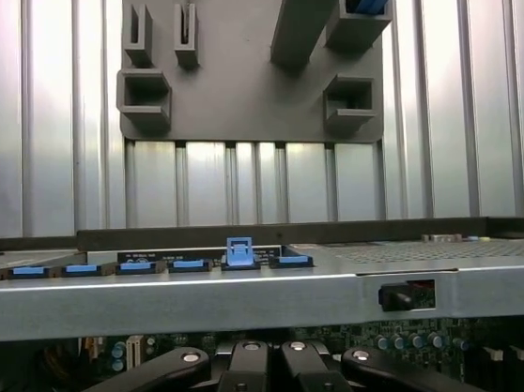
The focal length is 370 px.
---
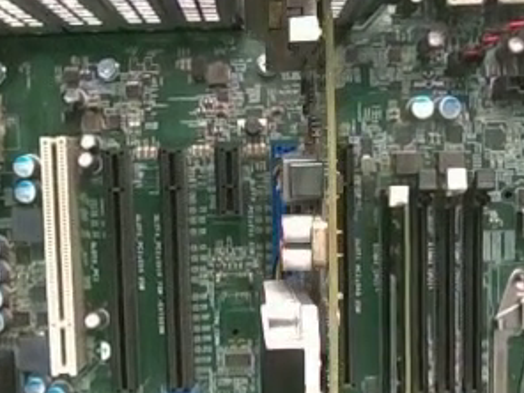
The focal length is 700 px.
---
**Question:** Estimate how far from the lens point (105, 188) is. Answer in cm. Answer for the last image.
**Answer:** Somewhere near 25.6 centimeters.

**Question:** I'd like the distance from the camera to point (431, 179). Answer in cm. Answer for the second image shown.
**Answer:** The depth is 24.2 centimeters.

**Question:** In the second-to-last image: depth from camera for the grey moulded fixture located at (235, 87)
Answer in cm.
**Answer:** I'd say 29.9 centimeters.

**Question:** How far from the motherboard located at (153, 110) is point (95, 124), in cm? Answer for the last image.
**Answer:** Close to 2.2 centimeters.

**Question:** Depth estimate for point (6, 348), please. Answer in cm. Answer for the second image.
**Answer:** Estimated at 26.0 centimeters.

